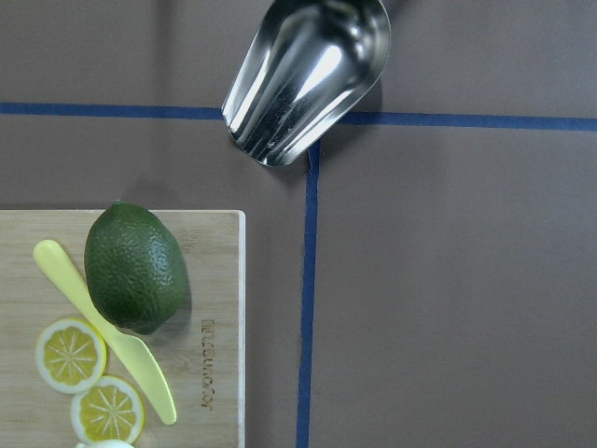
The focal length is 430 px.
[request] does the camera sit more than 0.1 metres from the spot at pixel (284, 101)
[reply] yes
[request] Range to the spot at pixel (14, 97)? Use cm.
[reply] Roughly 36.5 centimetres from the viewpoint.
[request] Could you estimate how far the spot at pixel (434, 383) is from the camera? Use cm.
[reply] I'd say 34.7 centimetres.
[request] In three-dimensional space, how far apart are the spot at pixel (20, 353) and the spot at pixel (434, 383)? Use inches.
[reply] Roughly 13.1 inches in a straight line.
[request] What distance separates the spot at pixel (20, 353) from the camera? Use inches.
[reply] The spot at pixel (20, 353) sits about 13.5 inches away.
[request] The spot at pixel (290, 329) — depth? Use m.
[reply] Close to 0.351 metres.
